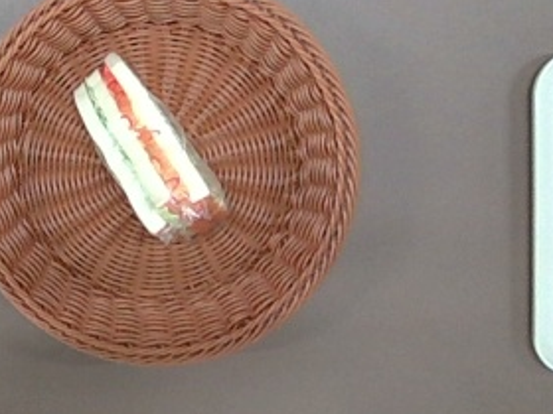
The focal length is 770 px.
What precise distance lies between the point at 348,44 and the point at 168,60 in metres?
0.14

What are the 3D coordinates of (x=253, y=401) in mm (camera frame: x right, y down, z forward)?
(-20, 164, 649)

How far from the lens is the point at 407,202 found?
0.64 m

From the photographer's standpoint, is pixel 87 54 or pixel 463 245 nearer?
pixel 87 54

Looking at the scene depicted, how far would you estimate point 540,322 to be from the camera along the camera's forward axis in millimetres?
673

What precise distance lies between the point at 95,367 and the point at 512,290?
13.75 inches

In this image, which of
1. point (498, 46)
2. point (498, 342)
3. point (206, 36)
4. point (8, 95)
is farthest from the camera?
point (498, 342)

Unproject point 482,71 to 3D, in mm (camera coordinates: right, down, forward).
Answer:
(157, -105, 633)

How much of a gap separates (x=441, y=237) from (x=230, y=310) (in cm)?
18.4

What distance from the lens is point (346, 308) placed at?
64.8cm

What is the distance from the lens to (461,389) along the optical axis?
675 millimetres

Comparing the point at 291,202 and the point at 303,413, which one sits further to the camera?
the point at 303,413

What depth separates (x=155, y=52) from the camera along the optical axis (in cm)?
57.7

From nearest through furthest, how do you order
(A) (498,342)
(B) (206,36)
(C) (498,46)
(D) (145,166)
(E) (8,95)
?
1. (D) (145,166)
2. (E) (8,95)
3. (B) (206,36)
4. (C) (498,46)
5. (A) (498,342)

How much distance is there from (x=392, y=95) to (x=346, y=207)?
10.9 centimetres

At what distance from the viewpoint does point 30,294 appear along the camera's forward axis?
558 millimetres

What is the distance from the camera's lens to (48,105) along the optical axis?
0.57 m

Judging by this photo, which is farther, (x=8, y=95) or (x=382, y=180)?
(x=382, y=180)

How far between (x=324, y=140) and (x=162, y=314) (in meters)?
0.18

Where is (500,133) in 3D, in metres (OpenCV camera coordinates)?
(0.173, -0.058, 0.644)

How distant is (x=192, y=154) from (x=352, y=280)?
20.2cm

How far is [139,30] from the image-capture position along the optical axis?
572mm

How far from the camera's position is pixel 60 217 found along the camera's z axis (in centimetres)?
58.7
